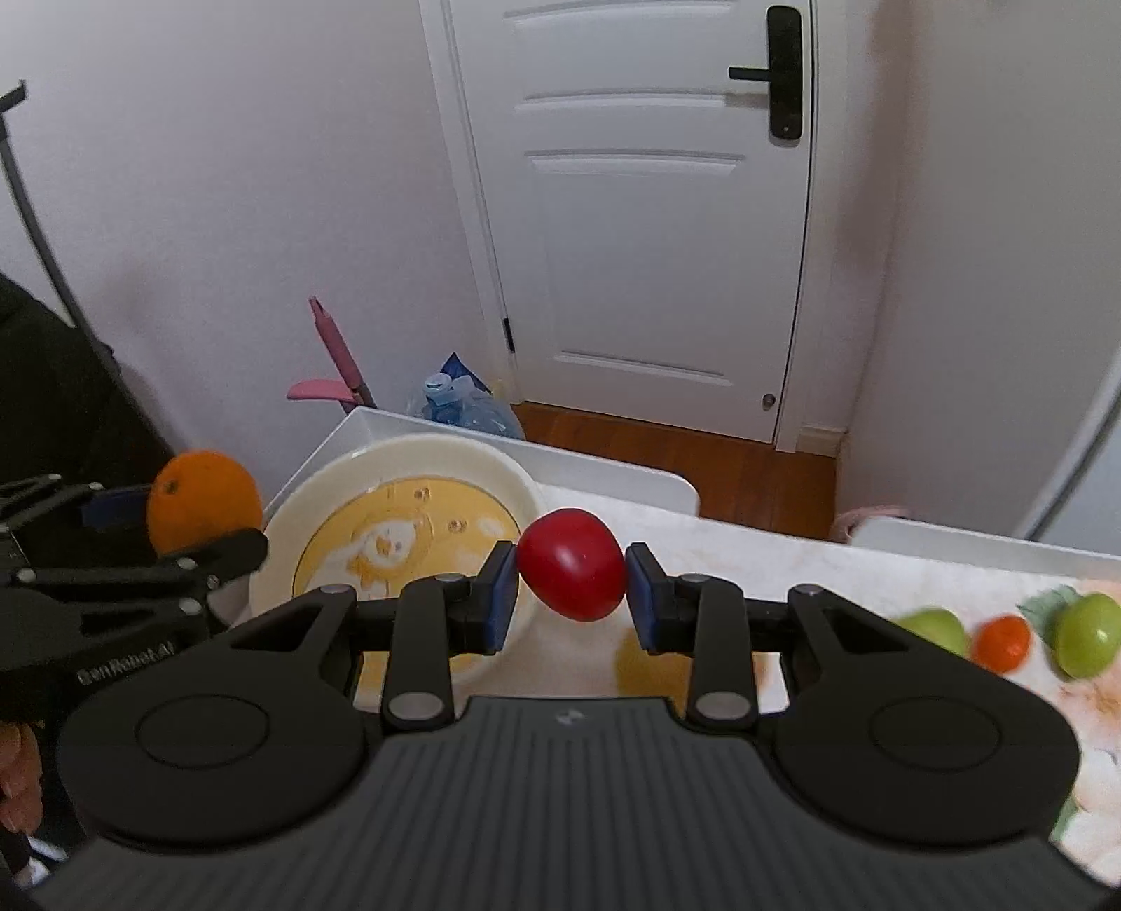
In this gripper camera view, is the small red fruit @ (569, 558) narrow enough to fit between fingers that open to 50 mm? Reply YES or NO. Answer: YES
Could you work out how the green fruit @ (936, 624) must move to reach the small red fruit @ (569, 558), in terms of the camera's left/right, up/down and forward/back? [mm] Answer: 192 mm to the left, 67 mm up and 77 mm back
